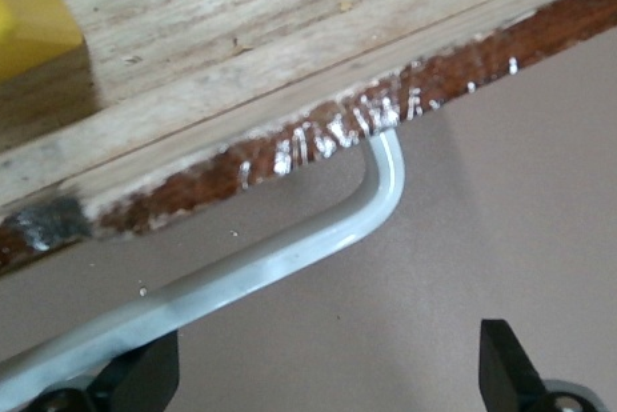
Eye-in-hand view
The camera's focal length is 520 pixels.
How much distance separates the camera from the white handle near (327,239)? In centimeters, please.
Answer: 13.8
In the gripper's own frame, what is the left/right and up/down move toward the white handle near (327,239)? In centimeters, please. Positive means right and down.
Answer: +0.2, -4.3
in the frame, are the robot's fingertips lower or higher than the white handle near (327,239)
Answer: lower
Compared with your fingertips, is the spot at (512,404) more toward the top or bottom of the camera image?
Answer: bottom
